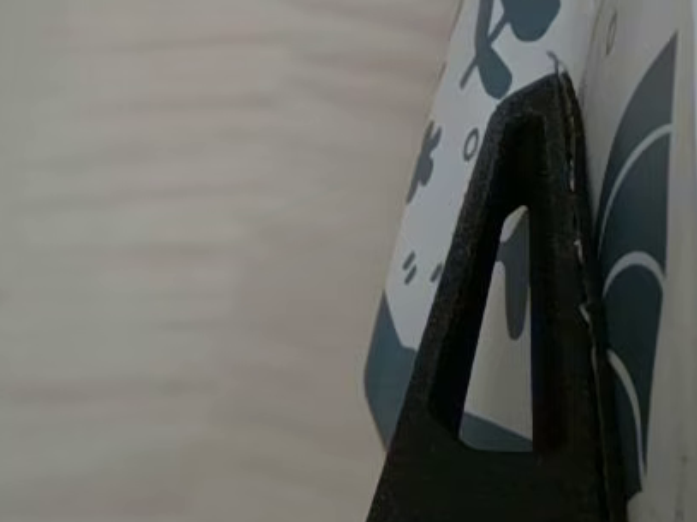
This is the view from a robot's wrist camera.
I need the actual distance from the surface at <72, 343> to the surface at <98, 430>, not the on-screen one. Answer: 0.018 metres
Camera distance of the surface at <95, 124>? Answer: 0.231 metres
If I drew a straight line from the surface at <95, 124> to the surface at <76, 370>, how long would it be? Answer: 0.050 metres
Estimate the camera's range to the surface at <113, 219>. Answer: 0.223 metres
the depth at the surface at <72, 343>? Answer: 0.216 metres
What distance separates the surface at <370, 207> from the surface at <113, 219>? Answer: 0.050 metres
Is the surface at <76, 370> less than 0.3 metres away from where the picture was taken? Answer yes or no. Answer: yes
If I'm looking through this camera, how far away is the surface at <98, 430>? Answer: 0.210 metres
